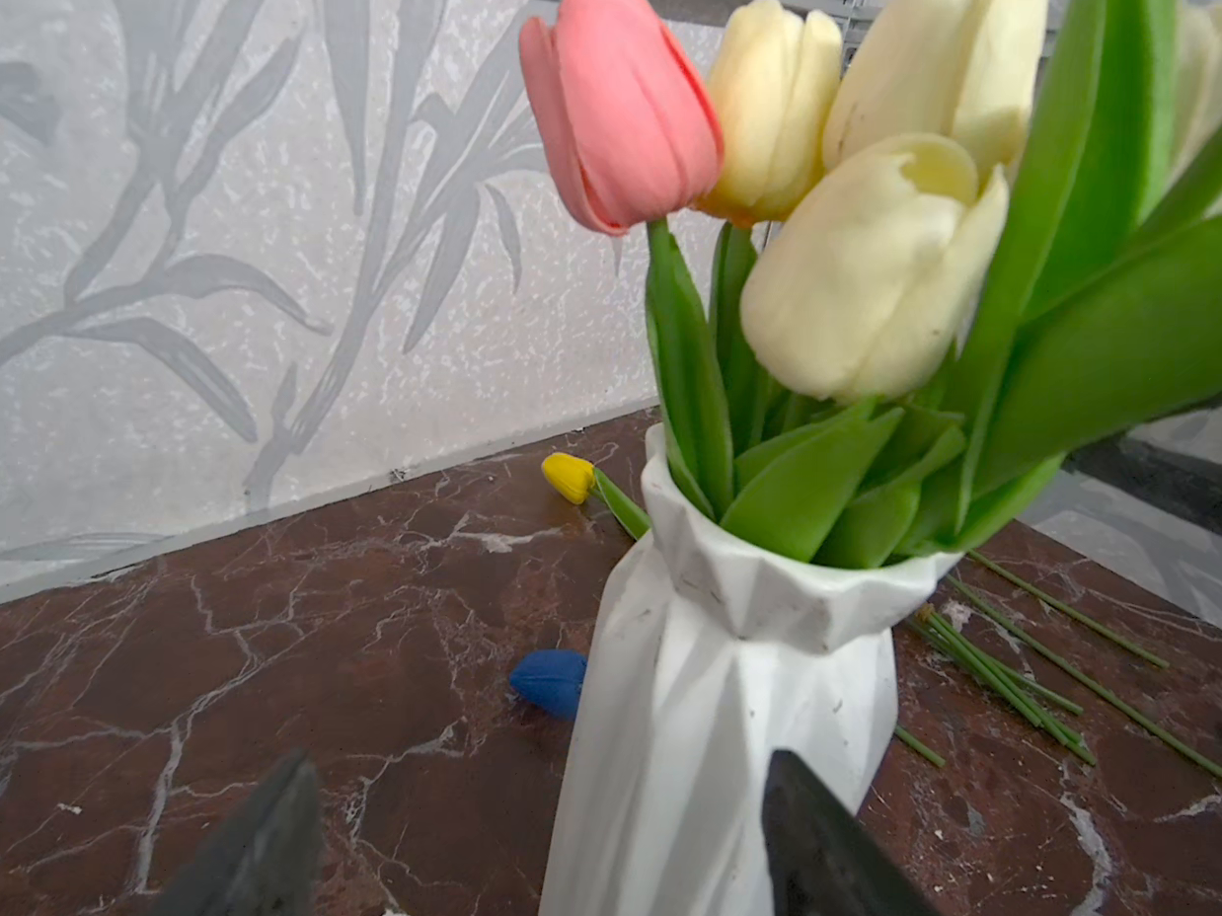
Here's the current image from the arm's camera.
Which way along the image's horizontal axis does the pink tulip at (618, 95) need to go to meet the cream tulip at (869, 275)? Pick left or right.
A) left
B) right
B
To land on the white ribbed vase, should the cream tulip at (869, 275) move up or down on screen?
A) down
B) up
A
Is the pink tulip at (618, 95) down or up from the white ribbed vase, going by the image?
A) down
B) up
B
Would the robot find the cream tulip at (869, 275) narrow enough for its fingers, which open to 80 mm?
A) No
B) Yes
B
